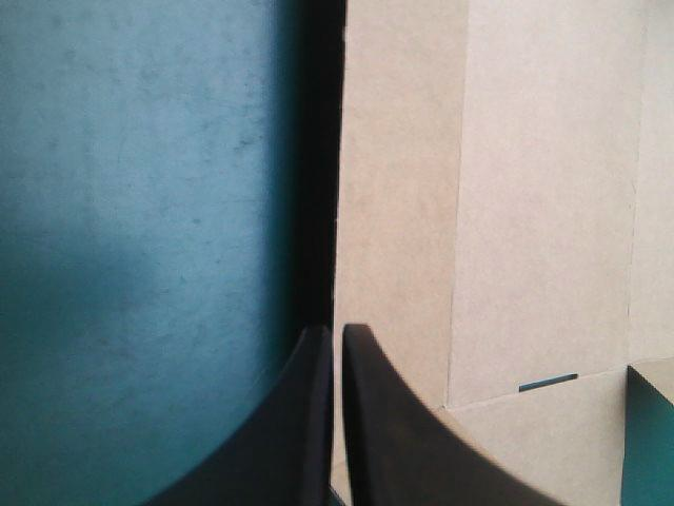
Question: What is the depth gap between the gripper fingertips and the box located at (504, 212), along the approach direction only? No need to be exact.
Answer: Roughly 18 centimeters.

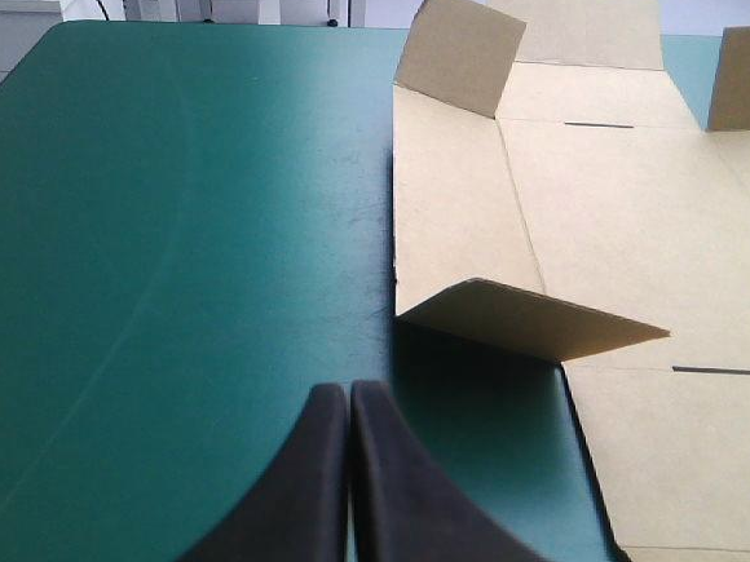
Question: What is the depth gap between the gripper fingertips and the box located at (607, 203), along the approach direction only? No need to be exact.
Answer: Roughly 35 centimeters.

